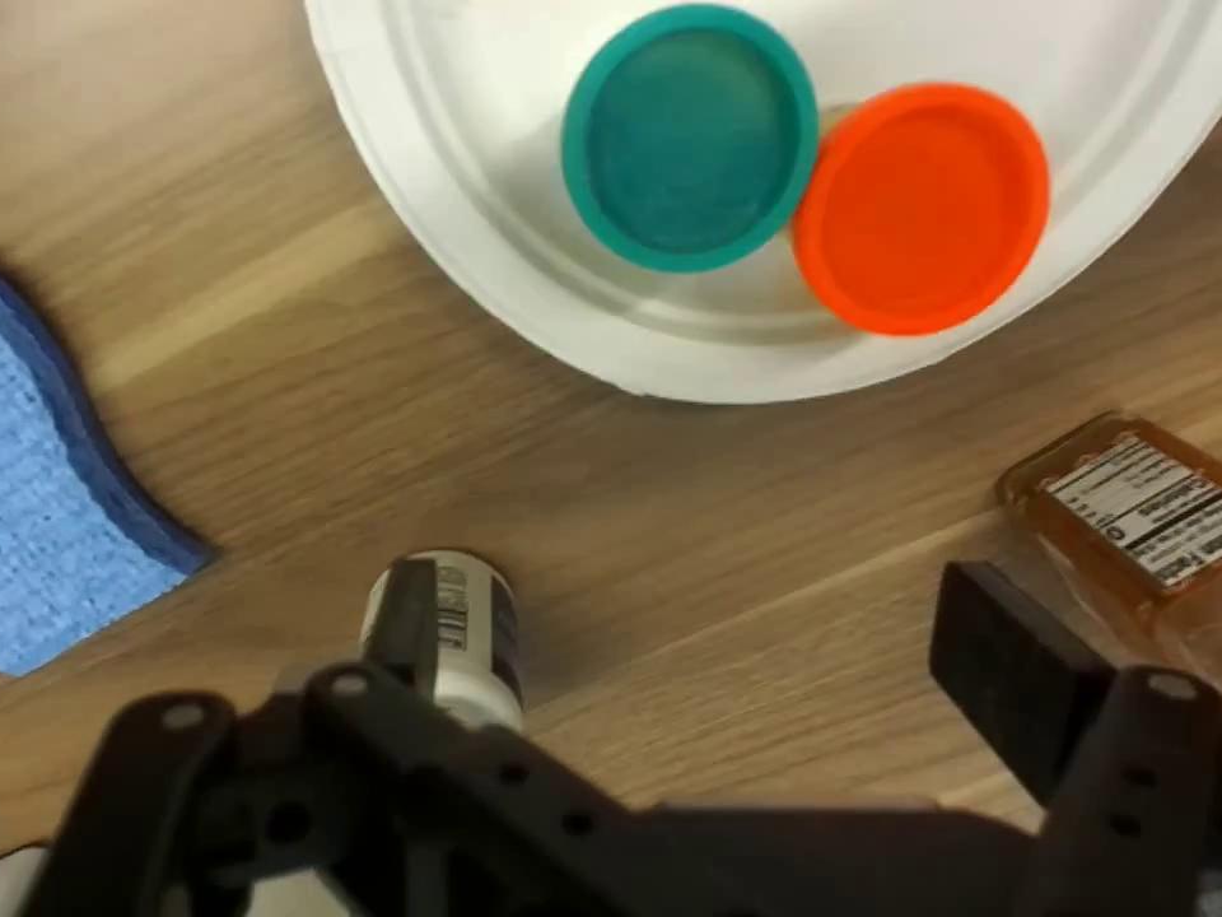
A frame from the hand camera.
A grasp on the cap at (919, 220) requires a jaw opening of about 4.9 cm.
